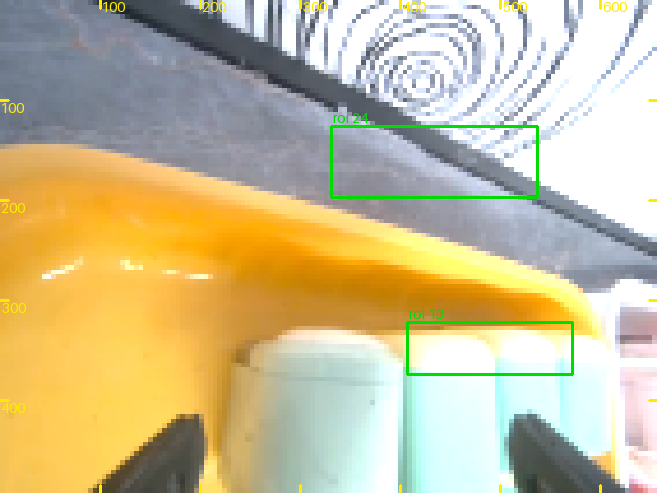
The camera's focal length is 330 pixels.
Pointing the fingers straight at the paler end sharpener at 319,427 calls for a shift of 0.01 meters to the left and 0.01 meters down.
